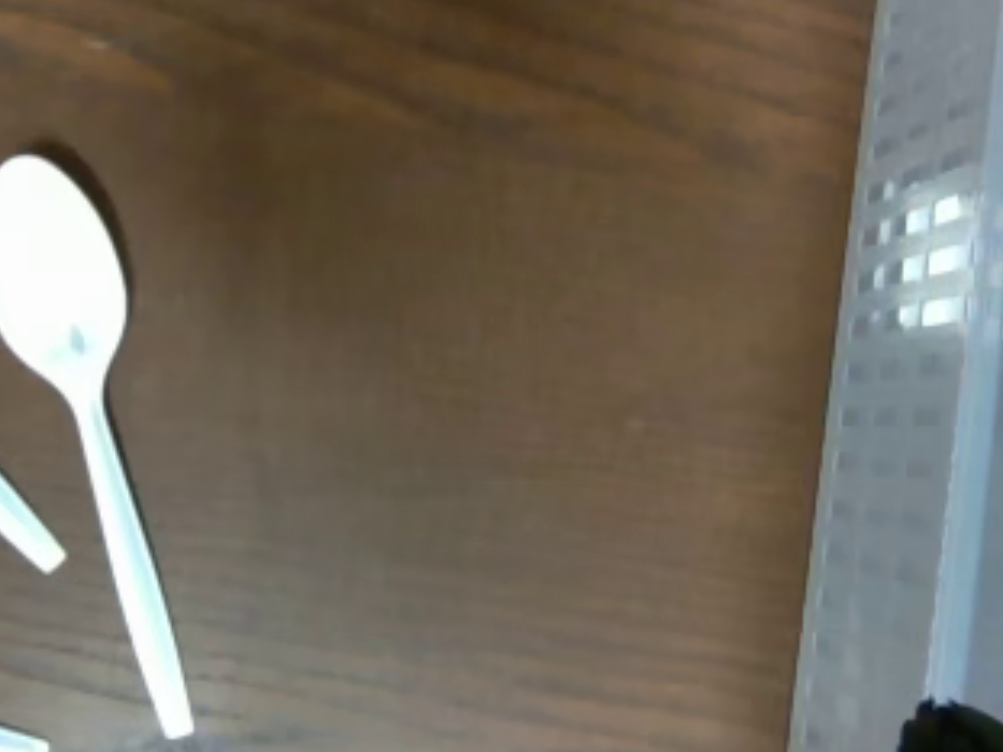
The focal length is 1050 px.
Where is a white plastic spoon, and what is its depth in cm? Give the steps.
Pixel: (49, 256)
Edge pixels: (17, 161), (188, 732)
Span in pixels = √((188 − 17)² + (732 − 161)²) = 596 px
Physical span ≈ 17.0 cm
Distance = focal length × physical span / span in pixels = 1050 × 17.0 / 596 = 29.9 cm
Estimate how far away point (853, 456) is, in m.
0.300
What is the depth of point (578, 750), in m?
0.314
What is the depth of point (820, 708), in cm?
30.2
